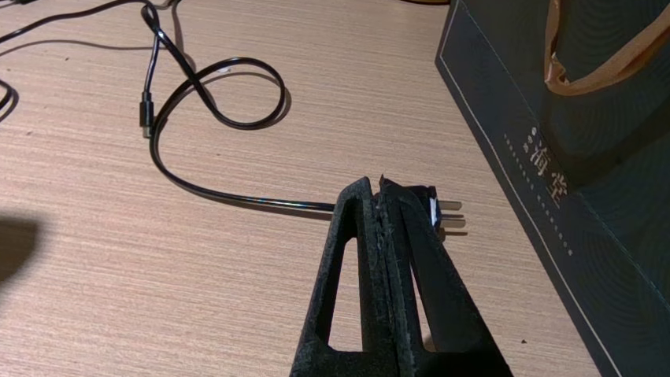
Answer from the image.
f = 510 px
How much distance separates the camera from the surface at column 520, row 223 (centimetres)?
30.3 centimetres.
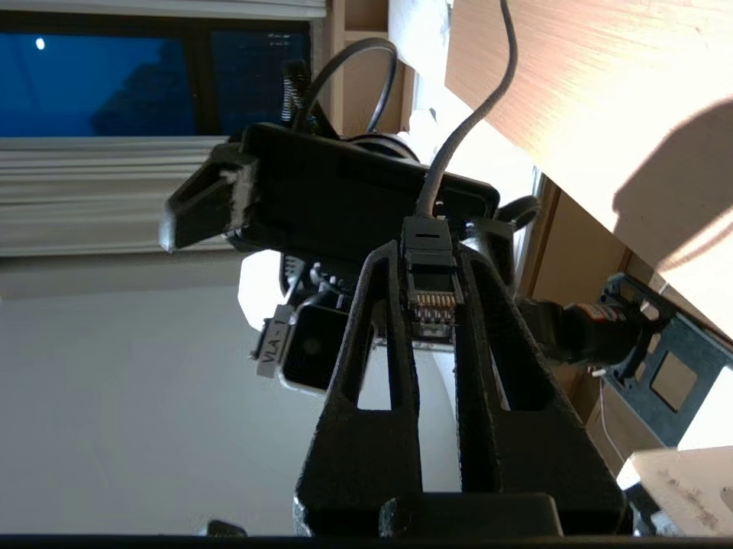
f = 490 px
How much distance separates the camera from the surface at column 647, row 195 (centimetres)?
53.0 centimetres.
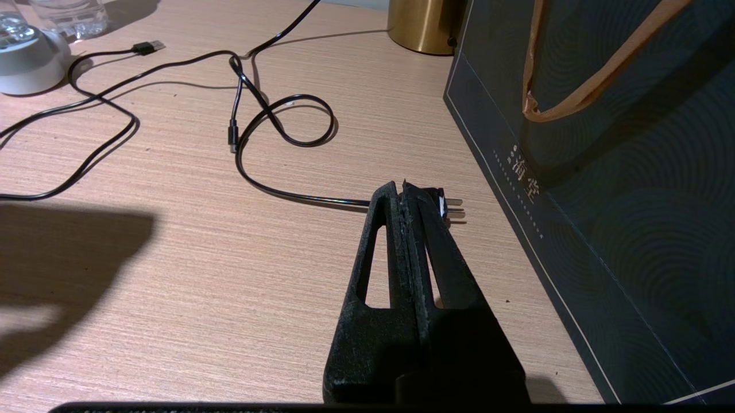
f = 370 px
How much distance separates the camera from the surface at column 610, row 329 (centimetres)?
20.6 centimetres.
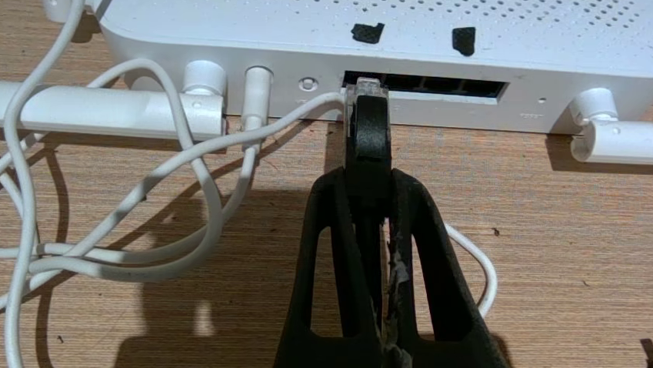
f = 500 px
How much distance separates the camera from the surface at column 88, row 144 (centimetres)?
16.5 centimetres.
